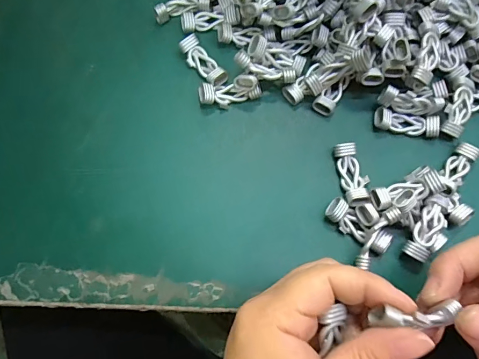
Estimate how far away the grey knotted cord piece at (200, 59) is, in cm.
28.2
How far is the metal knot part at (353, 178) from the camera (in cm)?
25.7
